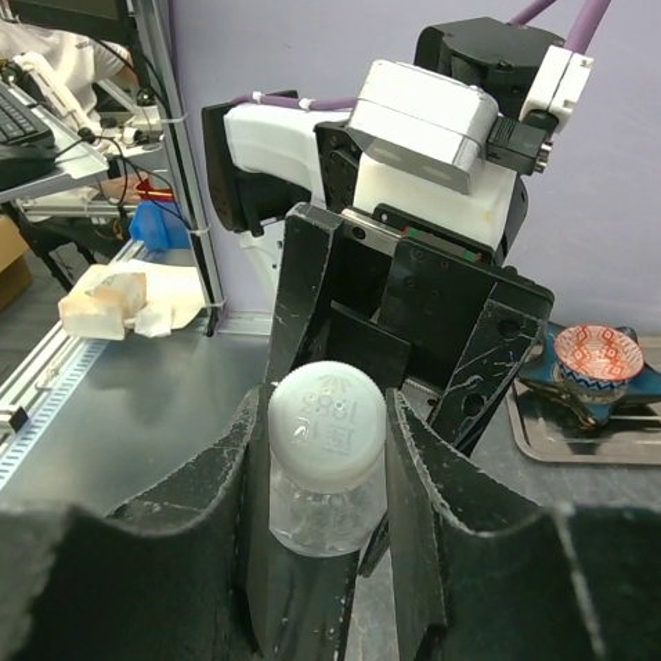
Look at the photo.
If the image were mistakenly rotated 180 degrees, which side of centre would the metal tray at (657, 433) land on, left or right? Left.
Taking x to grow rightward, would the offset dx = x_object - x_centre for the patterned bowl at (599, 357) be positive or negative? Positive.
